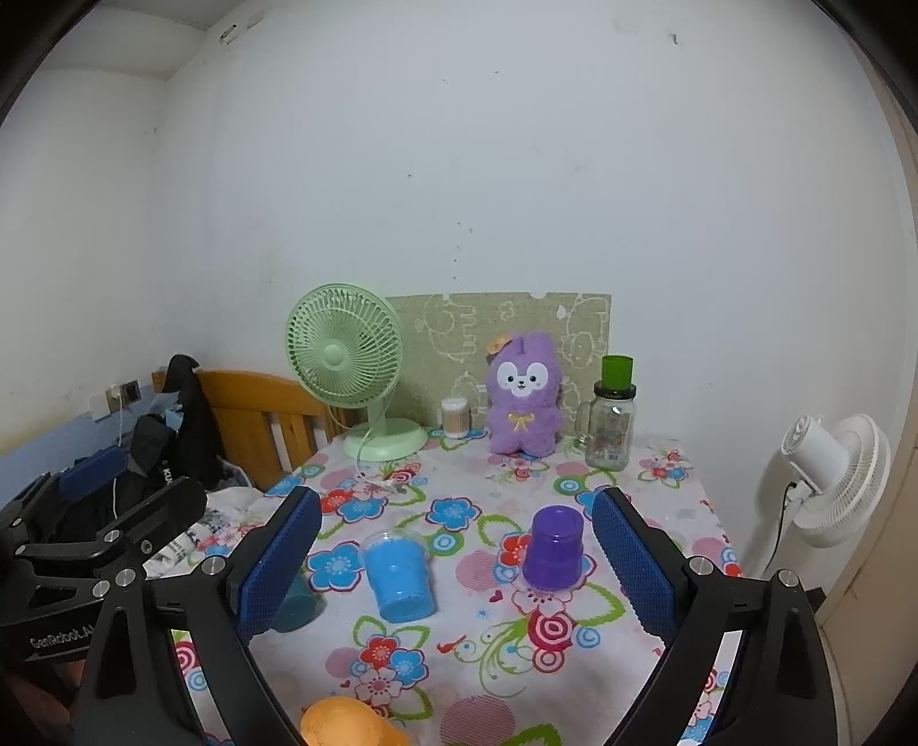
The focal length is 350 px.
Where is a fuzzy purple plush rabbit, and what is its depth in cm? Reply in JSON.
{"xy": [524, 376], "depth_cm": 61.7}
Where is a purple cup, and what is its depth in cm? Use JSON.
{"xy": [552, 566], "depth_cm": 31.4}
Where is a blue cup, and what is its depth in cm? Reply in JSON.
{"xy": [393, 555], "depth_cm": 31.7}
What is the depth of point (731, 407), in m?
0.581
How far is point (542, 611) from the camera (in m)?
0.302
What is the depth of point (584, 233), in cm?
57.8
